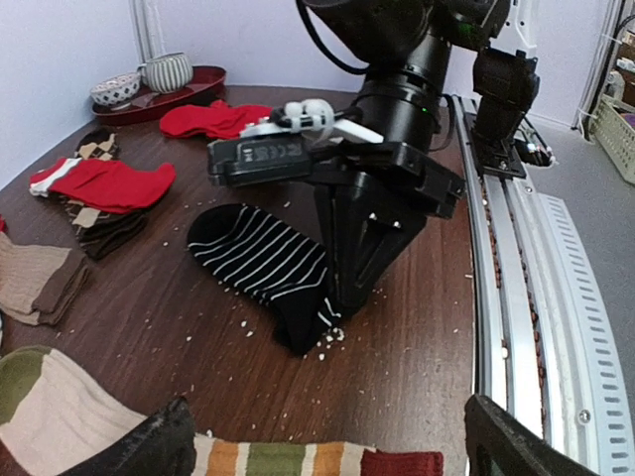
When the point at (40,263) and the point at (132,84) are compared by distance to the camera, the closer is the point at (40,263).
The point at (411,28) sits 0.16 m from the camera.
The picture puts the point at (503,298) at a depth of 0.25 m.
